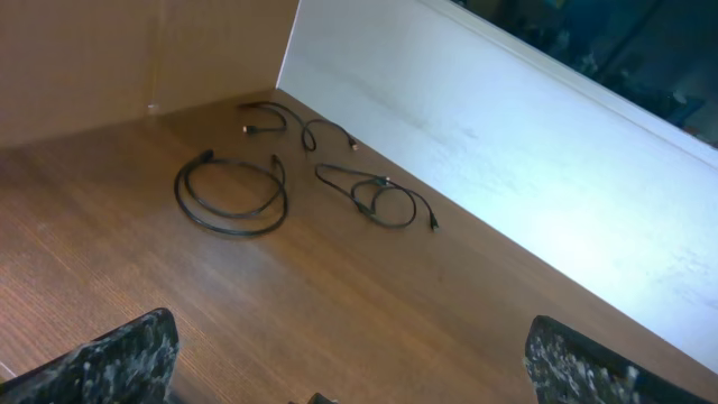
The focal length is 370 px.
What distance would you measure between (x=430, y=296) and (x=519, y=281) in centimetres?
28.3

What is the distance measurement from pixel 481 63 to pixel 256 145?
20.51 inches

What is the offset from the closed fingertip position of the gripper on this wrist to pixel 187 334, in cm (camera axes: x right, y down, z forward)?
(-19.5, 11.6, 31.6)

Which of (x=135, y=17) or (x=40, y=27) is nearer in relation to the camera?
(x=40, y=27)

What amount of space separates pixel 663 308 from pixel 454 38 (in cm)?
79.3

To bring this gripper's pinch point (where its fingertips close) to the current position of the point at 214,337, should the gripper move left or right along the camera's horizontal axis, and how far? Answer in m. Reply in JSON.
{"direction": "left", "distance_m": 0.169}

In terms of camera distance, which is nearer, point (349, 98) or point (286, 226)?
point (286, 226)

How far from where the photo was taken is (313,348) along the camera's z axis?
0.465 meters

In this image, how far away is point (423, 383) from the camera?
49.6 centimetres

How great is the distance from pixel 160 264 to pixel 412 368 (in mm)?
364

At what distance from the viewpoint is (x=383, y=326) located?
0.542 m

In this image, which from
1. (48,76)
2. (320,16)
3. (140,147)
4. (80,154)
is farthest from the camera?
(320,16)

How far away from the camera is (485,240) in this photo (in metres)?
0.871

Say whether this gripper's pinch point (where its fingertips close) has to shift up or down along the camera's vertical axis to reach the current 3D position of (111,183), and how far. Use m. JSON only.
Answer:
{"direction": "up", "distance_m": 0.062}

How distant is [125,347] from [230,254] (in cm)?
47.0

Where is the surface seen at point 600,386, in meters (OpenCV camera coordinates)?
(0.046, 0.035, 0.070)

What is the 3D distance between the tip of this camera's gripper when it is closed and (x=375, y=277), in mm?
526

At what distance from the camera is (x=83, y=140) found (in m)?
0.560

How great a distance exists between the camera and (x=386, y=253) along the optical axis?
67.5 centimetres

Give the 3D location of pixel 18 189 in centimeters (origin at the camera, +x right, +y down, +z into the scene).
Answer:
(-43.1, -1.8, 45.4)

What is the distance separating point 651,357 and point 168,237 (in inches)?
39.14

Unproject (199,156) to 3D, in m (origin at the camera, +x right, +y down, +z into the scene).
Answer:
(-0.287, -0.083, 0.646)

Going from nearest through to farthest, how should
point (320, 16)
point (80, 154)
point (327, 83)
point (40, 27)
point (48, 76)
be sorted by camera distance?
point (40, 27), point (48, 76), point (80, 154), point (320, 16), point (327, 83)

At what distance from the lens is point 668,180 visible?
2.443 feet

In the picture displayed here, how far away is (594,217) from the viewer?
0.829m

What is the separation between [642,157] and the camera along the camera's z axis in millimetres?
747

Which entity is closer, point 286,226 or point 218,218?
point 218,218
